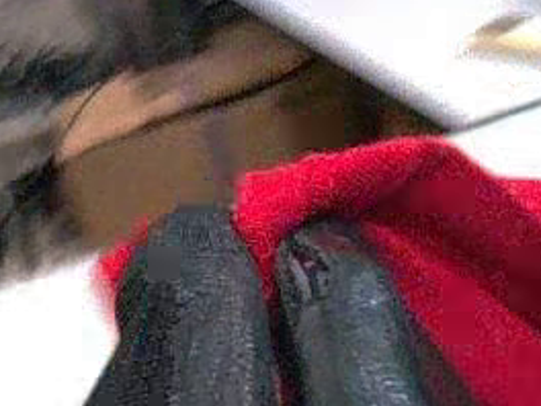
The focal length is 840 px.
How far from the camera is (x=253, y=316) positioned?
7.0 cm

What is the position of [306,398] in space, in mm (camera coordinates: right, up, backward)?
(3, -15, -66)

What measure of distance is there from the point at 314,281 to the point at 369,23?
0.853m

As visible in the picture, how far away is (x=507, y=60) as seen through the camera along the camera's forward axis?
2.430ft

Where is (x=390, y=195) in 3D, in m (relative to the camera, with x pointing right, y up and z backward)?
(0.014, 0.001, -0.099)

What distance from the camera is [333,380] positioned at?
0.065m

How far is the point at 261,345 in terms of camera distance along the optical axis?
68mm

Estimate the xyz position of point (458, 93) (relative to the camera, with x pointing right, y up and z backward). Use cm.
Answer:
(15.4, 9.1, -70.8)

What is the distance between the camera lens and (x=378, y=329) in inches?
2.70

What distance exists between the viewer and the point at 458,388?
67 millimetres

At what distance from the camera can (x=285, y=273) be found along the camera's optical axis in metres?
0.079

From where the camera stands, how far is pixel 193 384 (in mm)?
63

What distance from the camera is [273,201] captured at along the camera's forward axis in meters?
0.092
